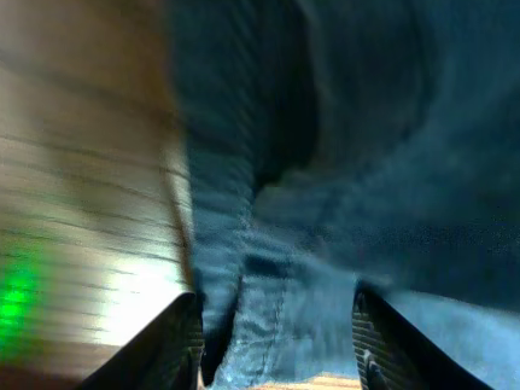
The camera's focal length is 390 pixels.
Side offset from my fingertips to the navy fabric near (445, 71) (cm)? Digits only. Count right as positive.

3.0

